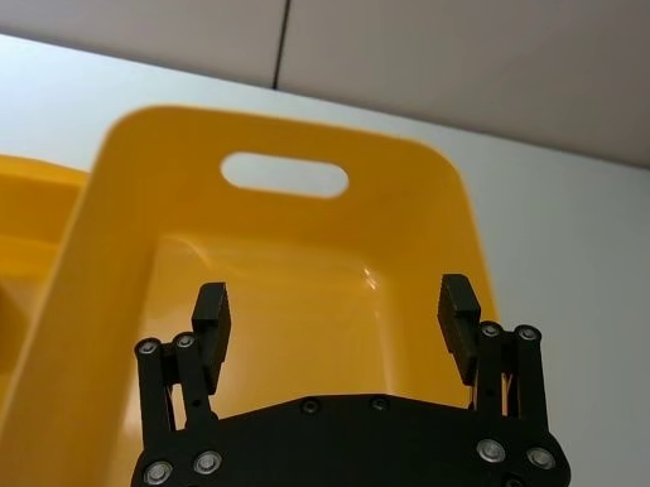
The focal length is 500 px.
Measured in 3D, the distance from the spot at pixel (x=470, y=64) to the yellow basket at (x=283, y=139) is 22.2 cm.
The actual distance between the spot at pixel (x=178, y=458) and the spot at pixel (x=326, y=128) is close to 20.0 cm.
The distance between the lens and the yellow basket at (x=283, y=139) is 27.8 cm.
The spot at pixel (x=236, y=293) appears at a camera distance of 33.7 cm.
